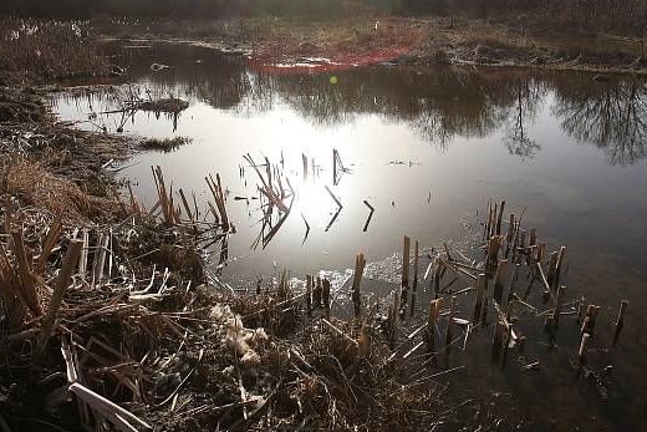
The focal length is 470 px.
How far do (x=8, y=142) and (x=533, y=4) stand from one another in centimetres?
4483

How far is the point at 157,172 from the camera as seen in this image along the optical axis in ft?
26.7

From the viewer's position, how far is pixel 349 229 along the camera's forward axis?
8281 mm

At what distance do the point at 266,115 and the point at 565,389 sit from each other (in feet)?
44.0

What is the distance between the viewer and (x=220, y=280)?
21.8 ft

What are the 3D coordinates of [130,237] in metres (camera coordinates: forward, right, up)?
(6.29, -2.47, -0.25)

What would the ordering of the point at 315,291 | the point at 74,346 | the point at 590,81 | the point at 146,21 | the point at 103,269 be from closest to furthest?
the point at 74,346 < the point at 103,269 < the point at 315,291 < the point at 590,81 < the point at 146,21

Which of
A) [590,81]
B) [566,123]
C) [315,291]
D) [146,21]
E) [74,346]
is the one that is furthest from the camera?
[146,21]

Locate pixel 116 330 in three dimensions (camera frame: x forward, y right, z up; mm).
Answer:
(4149, -1715, -940)

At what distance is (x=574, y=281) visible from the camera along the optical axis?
653 cm

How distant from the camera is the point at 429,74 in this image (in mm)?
23613

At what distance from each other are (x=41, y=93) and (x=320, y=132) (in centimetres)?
1138

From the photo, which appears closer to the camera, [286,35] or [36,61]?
[36,61]

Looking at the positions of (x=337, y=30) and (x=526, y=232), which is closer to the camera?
(x=526, y=232)

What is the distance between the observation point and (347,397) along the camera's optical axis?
173 inches

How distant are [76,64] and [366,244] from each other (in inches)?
812

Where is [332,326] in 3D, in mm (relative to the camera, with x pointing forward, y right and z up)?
(4937, 107, -1115)

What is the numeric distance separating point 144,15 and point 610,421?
196 ft

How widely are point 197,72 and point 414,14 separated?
30.3 meters

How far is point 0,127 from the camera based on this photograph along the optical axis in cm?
1011

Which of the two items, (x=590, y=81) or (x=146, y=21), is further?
(x=146, y=21)

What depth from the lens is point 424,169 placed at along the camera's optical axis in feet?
35.6

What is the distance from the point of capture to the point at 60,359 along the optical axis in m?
3.60
